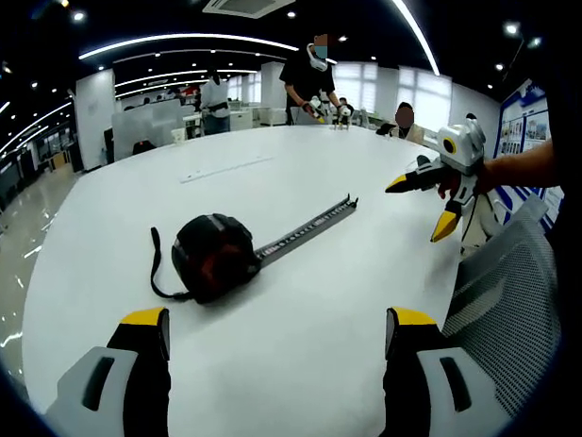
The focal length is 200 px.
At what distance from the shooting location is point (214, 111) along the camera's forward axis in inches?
90.61

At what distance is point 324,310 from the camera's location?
0.675ft

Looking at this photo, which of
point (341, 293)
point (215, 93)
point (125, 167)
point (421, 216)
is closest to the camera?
point (341, 293)

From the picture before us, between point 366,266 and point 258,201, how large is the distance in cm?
24.2

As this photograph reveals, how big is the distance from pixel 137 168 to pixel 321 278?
2.603 feet

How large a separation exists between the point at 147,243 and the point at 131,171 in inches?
21.18

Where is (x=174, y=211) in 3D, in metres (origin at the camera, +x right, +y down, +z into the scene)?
(-0.236, -0.014, 0.355)

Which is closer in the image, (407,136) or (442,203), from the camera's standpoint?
(442,203)

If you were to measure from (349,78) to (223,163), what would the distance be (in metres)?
6.366

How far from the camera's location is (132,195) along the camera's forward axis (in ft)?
1.347

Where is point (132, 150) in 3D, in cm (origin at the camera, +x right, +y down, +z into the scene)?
(-89.7, -39.0, 82.2)

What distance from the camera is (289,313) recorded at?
0.663 ft

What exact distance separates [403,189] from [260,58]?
22.186 ft

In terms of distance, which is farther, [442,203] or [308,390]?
[442,203]

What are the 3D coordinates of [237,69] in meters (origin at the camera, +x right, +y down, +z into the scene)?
(-1.658, -4.746, 4.878)

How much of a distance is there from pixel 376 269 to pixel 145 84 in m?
7.360

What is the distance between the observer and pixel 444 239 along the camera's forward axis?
1.036ft

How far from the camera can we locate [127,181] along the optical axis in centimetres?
49.4

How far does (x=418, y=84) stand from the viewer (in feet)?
11.656

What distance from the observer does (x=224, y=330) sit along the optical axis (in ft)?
0.580

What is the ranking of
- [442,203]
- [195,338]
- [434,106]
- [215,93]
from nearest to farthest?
[195,338]
[442,203]
[215,93]
[434,106]

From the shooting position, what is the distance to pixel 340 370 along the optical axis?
0.481 feet
